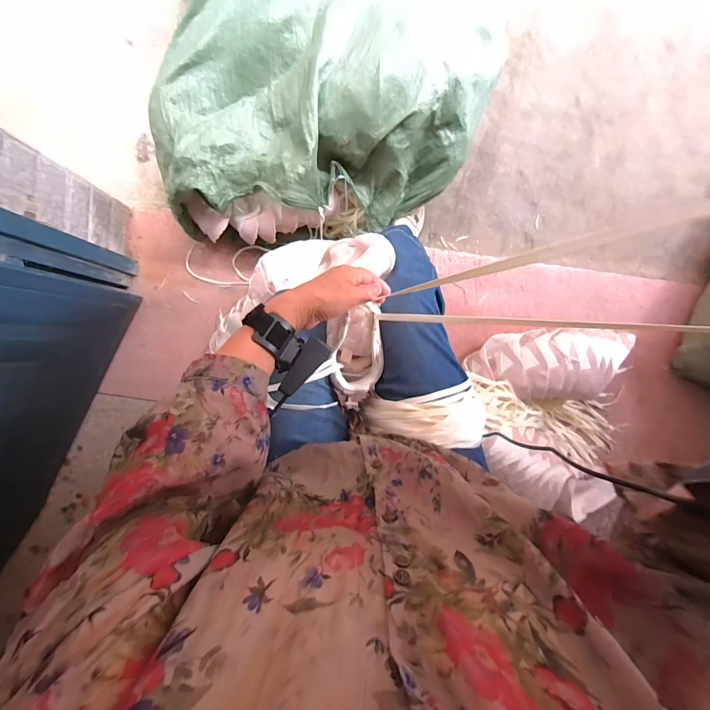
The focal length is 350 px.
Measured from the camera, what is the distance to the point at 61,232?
0.678 metres

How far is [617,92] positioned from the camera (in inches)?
37.46

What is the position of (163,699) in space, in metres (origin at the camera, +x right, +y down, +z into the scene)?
(-0.090, 0.161, 0.162)

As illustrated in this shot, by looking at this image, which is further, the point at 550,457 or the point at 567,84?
the point at 567,84

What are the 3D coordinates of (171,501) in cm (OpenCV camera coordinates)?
(-13.4, 10.7, 25.3)

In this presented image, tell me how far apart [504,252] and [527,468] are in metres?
0.565

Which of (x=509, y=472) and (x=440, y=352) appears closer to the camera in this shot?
(x=440, y=352)

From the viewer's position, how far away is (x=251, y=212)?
793 millimetres

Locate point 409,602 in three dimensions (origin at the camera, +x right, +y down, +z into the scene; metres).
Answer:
(0.036, 0.160, 0.225)

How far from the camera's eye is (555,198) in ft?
3.115

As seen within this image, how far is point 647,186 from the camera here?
37.22 inches

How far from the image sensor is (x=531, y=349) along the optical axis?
80.6 centimetres

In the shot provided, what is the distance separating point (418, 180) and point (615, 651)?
0.824 m

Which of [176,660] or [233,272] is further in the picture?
[233,272]

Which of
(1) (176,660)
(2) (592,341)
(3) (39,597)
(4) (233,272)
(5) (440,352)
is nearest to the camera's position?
(1) (176,660)

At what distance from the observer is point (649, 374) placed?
0.940 metres

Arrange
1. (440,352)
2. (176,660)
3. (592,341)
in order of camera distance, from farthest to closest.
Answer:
(592,341)
(440,352)
(176,660)

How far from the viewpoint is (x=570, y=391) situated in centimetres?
80.1

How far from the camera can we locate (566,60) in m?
0.950

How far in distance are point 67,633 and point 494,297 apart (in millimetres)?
963

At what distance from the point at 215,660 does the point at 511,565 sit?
0.673ft

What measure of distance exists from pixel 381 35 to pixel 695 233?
94.7 cm

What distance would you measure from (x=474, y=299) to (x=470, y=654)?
2.752 feet
